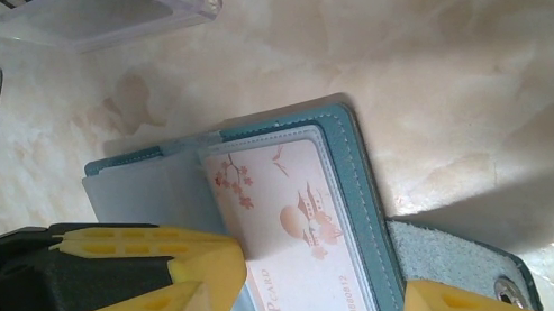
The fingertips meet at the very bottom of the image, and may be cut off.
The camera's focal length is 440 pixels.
The distance from the fingertips to the card holder at (359, 168) is 2.1 inches.
